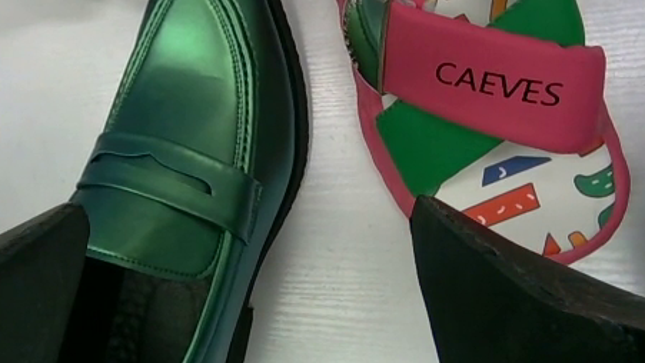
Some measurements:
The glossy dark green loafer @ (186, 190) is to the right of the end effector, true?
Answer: nope
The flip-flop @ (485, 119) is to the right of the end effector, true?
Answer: yep
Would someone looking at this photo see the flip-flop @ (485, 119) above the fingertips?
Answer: Yep.
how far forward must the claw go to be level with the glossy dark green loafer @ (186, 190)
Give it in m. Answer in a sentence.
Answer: In the gripper's forward direction, the gap from the tips to the glossy dark green loafer @ (186, 190) measures 0.073 m.
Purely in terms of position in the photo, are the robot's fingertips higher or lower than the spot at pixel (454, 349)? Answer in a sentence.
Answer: The robot's fingertips are higher in the photo.
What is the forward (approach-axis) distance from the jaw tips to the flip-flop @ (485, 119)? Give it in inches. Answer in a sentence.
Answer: The along-axis distance from the fingertips to the flip-flop @ (485, 119) works out to 2.7 in.
